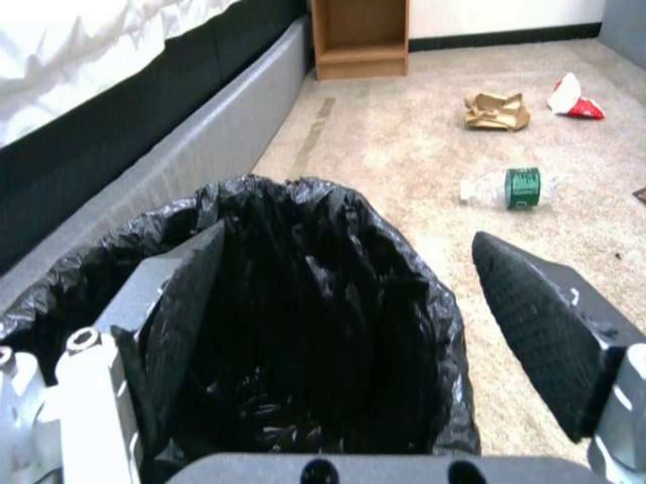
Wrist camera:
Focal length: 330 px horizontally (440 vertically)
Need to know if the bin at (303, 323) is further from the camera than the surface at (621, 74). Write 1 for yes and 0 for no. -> 0
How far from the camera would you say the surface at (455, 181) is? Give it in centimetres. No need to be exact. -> That's 80 cm.
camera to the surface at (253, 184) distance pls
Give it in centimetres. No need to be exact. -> It's about 27 cm away.
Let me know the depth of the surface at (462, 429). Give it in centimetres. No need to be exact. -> The camera is 13 cm from the surface at (462, 429).
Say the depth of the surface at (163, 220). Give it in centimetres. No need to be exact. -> 25 cm, roughly.
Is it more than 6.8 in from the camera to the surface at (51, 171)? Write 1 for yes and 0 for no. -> 1
